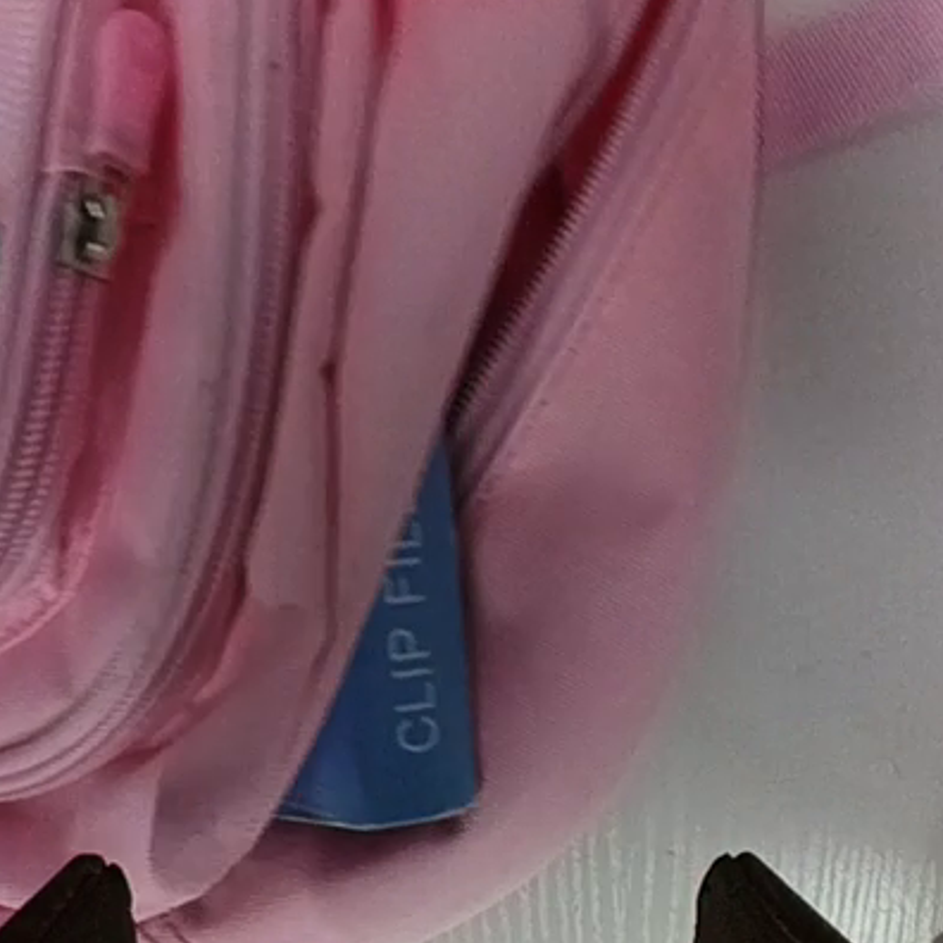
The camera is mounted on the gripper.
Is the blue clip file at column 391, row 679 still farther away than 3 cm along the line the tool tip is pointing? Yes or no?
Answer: Yes
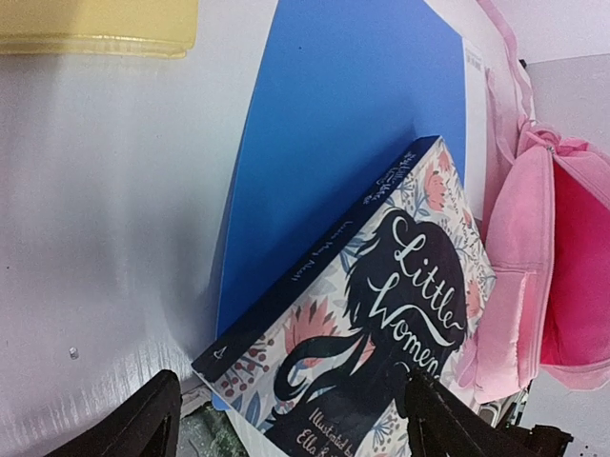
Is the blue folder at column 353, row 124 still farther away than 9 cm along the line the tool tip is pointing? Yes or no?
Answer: Yes
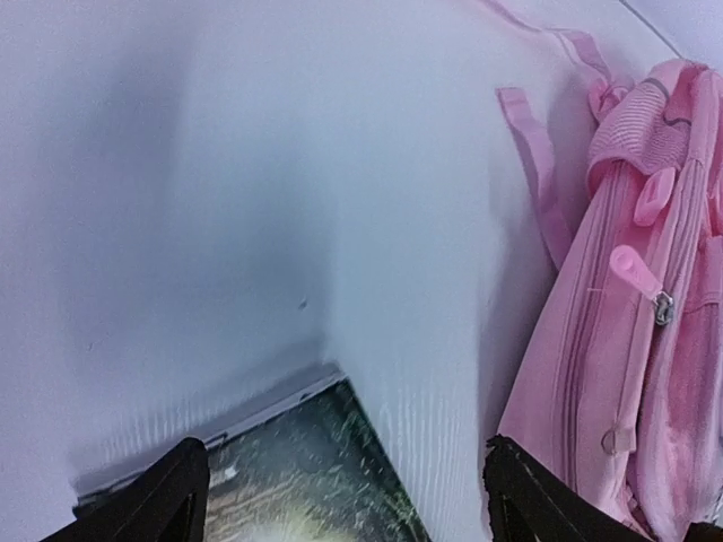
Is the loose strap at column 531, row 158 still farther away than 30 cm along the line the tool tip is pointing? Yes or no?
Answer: No
